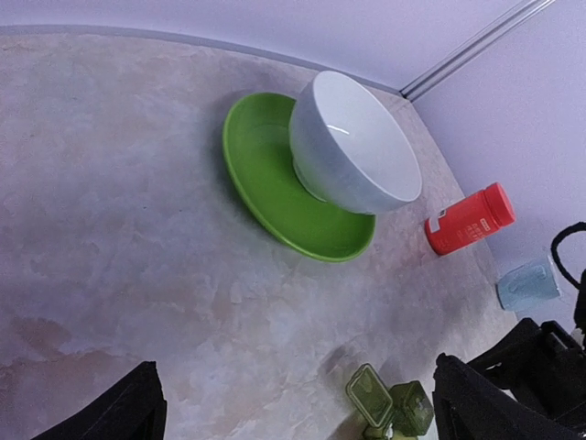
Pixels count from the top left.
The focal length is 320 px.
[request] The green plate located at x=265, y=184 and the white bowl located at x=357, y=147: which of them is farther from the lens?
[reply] the white bowl
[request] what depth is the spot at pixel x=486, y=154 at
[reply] roughly 60.1 centimetres
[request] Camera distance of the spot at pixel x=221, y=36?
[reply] roughly 30.5 centimetres
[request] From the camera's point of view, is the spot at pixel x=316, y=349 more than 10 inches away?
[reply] nope
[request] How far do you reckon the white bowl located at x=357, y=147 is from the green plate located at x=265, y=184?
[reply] roughly 9.7 centimetres
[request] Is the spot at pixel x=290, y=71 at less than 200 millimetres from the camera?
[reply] nope
